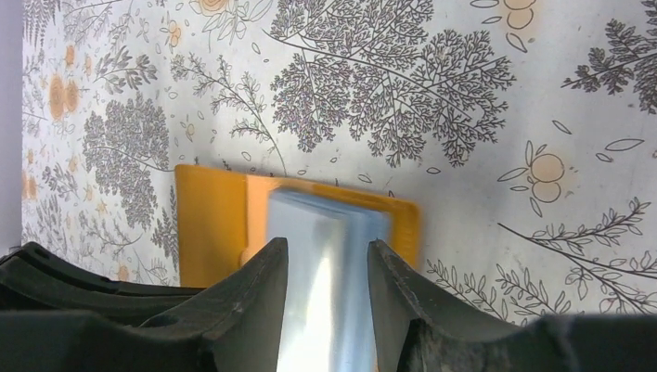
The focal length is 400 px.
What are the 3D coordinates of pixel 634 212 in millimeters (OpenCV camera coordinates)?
(93, 8, 120)

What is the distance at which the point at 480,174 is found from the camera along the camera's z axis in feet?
0.488

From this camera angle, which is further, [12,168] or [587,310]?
[12,168]

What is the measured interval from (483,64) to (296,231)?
103mm

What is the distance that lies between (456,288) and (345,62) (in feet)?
0.358

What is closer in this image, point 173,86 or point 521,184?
point 521,184

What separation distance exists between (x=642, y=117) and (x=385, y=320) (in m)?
0.097

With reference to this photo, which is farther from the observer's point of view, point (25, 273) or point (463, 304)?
point (25, 273)

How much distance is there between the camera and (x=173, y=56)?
0.899 feet

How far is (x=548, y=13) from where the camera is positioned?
133mm

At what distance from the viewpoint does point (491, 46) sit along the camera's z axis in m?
0.145

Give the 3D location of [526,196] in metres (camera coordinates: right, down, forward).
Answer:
(0.069, 0.004, 0.139)

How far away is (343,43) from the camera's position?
0.609 ft

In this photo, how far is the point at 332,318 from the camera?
173mm

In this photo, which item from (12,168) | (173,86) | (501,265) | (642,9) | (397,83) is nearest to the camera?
(642,9)

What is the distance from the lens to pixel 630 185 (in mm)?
121

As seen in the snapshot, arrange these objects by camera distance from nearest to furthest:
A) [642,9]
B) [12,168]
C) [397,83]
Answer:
[642,9]
[397,83]
[12,168]

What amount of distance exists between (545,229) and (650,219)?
0.094 feet

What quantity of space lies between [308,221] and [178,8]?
0.604 ft

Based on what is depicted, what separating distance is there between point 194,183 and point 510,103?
18.2 centimetres

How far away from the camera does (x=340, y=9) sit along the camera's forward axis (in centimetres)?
18.6

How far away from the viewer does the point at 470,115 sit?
0.150 m

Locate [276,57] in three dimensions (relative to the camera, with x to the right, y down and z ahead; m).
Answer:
(-0.028, -0.068, 0.213)
